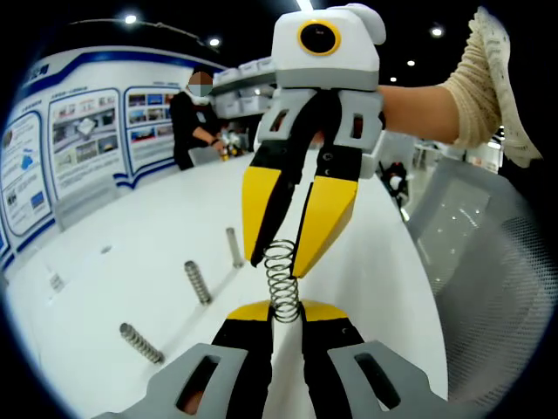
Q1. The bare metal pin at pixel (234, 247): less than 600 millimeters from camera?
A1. yep

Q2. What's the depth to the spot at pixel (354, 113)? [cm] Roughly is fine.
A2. I'd say 10 centimeters.

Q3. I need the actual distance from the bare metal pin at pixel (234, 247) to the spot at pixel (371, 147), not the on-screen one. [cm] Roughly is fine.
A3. Around 20 centimeters, point to point.

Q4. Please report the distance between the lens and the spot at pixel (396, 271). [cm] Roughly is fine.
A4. It's roughly 20 centimeters from the lens.

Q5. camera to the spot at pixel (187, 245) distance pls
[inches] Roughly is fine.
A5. That's 12 inches.

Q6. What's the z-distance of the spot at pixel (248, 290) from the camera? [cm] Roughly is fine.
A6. Close to 20 centimeters.

